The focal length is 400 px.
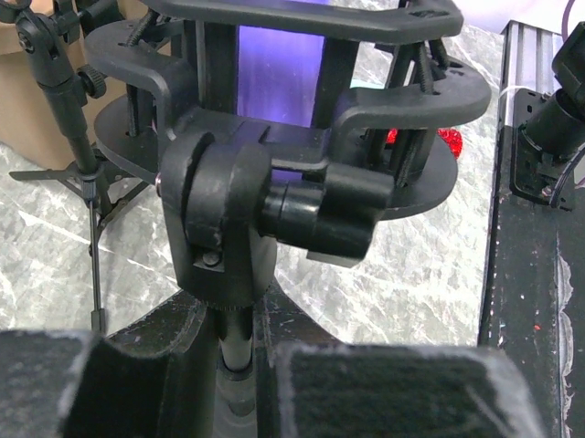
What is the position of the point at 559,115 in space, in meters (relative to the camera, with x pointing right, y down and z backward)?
(0.296, -0.116, -0.466)

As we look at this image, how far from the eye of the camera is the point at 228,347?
4.30 inches

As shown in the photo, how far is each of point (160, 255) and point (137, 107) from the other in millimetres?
272

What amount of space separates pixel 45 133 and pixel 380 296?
0.331 metres

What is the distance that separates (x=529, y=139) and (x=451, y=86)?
1.604 feet

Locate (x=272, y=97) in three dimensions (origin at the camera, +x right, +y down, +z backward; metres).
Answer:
(-0.005, -0.031, -0.101)

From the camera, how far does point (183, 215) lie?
6.4 centimetres

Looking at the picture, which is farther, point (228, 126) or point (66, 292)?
point (66, 292)

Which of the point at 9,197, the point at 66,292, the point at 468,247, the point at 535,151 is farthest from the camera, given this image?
the point at 535,151

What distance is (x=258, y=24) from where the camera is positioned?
0.079m

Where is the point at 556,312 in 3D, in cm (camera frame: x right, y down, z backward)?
(24.9, 8.9, -39.4)

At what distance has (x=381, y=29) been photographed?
0.078 m

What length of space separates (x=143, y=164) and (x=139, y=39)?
3.0 centimetres

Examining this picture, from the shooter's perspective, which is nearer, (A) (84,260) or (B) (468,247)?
(A) (84,260)

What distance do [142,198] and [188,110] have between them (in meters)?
0.316

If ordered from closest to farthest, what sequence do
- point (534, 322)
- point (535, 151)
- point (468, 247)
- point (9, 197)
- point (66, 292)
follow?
point (66, 292)
point (9, 197)
point (534, 322)
point (468, 247)
point (535, 151)

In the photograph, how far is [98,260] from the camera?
0.304 metres

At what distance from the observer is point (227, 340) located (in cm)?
10.8

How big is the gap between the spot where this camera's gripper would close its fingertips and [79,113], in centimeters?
18.1

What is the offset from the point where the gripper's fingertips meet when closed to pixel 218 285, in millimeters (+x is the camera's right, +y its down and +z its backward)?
(5, -5, 70)

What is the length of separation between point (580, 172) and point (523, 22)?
0.331 metres

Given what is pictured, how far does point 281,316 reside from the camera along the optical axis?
91 millimetres

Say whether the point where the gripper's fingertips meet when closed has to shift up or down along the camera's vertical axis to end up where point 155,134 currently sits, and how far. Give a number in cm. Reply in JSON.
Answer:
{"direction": "up", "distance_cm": 4.1}

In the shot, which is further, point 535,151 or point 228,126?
point 535,151

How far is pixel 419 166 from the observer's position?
104 millimetres

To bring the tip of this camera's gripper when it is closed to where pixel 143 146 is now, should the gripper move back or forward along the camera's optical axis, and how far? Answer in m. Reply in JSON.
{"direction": "back", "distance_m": 0.051}

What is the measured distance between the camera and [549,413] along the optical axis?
1.114 feet
